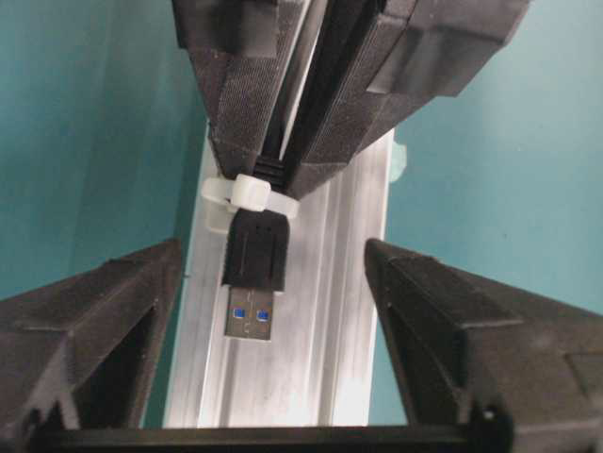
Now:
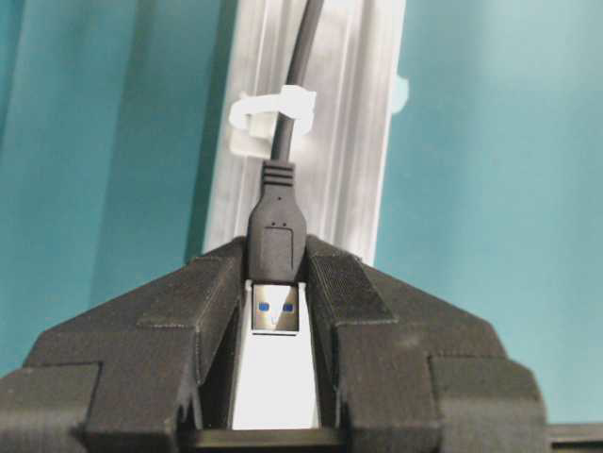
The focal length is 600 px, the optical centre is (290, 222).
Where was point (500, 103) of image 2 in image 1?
[510, 170]
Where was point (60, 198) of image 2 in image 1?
[15, 280]
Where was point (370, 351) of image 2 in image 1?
on the gripper
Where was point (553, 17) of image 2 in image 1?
[563, 77]
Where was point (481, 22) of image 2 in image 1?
[486, 82]
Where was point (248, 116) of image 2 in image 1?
[225, 191]
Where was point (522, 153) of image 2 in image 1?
[536, 226]
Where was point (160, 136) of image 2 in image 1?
[131, 209]
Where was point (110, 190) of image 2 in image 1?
[72, 270]
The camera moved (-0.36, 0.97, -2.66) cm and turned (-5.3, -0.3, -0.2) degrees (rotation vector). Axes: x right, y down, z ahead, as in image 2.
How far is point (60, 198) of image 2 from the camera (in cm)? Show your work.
In image 1: (15, 280)
Lens distortion: small
With the camera's turn undone = (15, 280) rotated by (5.3, 0.3, 0.2) degrees = (20, 223)
Disparity in x = 20 − 60 = -40 px
Pixels from centre = 20 − 290 = -270 px
Depth = (focal length × move right − pixels from centre × move ahead) / disparity = (600 × (-0.36) − (-270) × (-2.66)) / (-40) = (-216 − 718.2) / (-40) = -934.2 / (-40) = 23.4 cm
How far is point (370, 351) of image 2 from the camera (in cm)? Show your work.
In image 1: it moves with the camera, so can't triangulate
Depth by eye ≈ 8.1 cm
